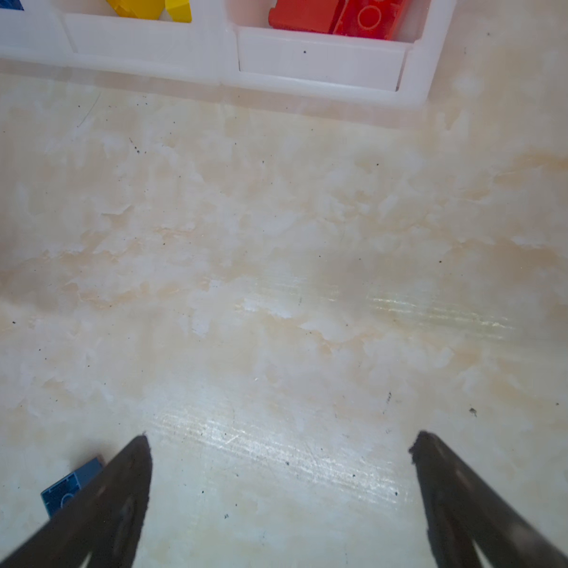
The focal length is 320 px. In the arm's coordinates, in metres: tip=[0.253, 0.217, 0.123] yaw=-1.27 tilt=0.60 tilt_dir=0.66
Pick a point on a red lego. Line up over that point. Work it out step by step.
Red lego: pixel (365, 24)
Spot straight below the gripper: (319, 372)
Offset right in the image ~ 0.032 m
Offset up in the image ~ 0.189 m
Image right, in the arm's axes = (cos(yaw), sin(yaw)) = (cos(-1.27), sin(-1.27)) = (0.296, -0.955)
Image up, in the arm's axes = (-sin(yaw), cos(yaw)) = (0.955, 0.296)
Move = offset right * image right + offset up * image up = 0.032 * (0.296, -0.955) + 0.189 * (0.955, 0.296) = (0.190, 0.025) m
Target = tip + move = (0.253, 0.217) + (0.190, 0.025) = (0.443, 0.242) m
Distance to move = sqrt(0.190**2 + 0.025**2) = 0.192 m
Lined up to begin with (within 0.02 m)? 0.192 >= 0.02, so no
